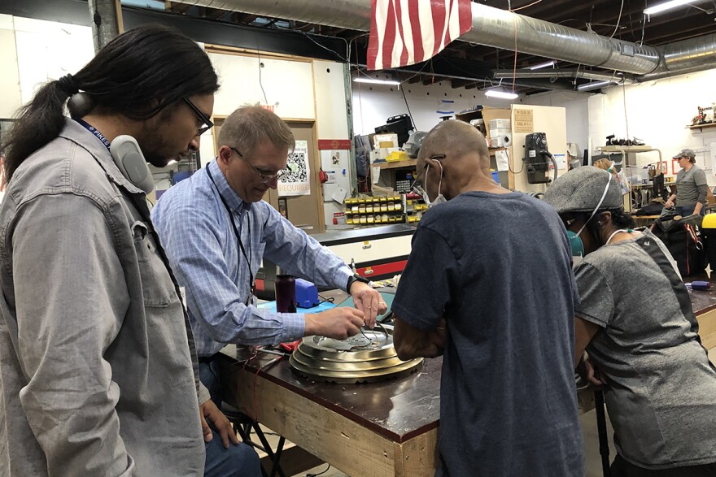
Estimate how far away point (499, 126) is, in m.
5.086
